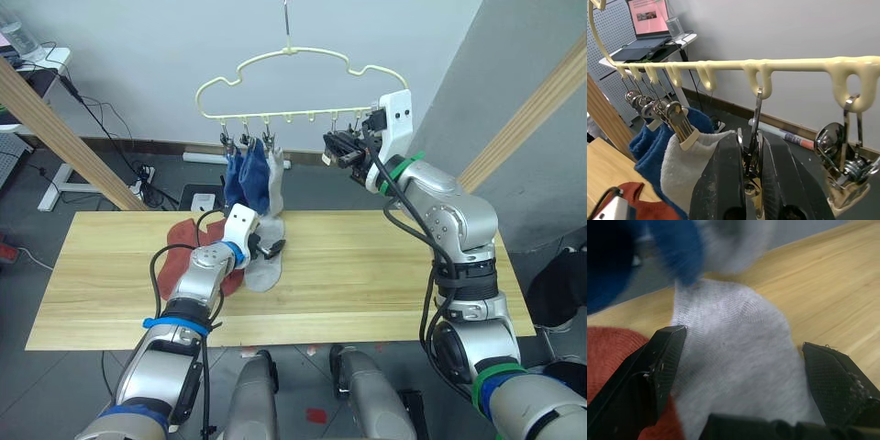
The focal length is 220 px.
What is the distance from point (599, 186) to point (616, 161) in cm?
6.4

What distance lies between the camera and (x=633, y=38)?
150.0 cm

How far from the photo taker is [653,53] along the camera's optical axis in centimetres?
100.7

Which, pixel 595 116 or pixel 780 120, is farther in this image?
pixel 780 120

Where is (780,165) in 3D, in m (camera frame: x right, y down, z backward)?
(0.015, 0.018, -0.072)

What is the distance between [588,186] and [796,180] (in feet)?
1.69

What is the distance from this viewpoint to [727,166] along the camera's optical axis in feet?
0.23

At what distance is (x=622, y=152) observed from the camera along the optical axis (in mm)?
521

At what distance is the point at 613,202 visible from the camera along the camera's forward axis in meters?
0.22

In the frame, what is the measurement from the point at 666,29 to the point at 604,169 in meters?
0.87

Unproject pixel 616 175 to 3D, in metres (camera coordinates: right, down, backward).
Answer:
(-0.246, 0.138, -0.449)

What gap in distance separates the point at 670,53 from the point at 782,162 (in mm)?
1012

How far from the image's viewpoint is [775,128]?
1266 mm

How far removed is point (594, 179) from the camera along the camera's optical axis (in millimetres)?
458

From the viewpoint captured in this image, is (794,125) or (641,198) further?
(794,125)

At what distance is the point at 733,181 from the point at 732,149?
0.70 inches

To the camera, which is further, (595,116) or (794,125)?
(794,125)

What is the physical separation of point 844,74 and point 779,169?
0.05 metres

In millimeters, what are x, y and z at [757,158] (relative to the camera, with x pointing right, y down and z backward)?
(10, 20, -93)

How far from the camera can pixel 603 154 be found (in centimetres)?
51.4

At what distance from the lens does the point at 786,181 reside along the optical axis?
0.215 feet
